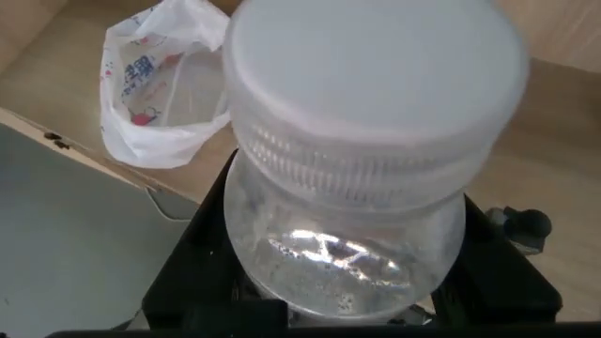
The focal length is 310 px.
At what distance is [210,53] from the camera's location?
2.024 feet

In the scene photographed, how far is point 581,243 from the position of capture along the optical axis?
44.1 cm

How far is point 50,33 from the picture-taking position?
2.302 ft

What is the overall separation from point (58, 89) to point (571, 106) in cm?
97.2

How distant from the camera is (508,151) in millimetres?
496

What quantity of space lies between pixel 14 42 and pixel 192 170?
0.551m

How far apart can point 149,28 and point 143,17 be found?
0.022 m

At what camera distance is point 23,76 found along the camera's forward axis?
66.3 centimetres

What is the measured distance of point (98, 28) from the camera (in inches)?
27.13

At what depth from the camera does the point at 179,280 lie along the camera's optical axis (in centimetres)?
7.6

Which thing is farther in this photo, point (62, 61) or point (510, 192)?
point (62, 61)

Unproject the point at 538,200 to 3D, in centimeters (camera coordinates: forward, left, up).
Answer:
(46.4, -36.8, -5.1)

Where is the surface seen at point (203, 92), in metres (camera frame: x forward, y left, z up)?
(0.593, 0.185, 0.145)

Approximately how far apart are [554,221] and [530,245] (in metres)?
0.158

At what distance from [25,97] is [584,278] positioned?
3.435 feet

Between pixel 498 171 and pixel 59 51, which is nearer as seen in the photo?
pixel 498 171

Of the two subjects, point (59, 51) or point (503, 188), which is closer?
point (503, 188)

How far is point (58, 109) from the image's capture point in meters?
0.618

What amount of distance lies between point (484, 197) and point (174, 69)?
61.8cm

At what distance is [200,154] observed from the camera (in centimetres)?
54.6

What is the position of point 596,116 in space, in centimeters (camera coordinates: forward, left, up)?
(49.8, -49.0, 8.2)
